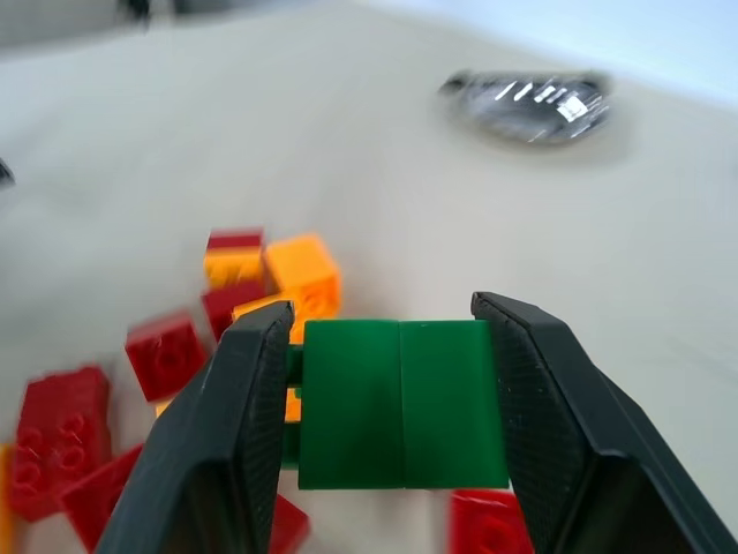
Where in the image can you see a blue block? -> No blue block visible.
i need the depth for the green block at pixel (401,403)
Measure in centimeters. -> 8.5 cm.
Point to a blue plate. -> Not found.
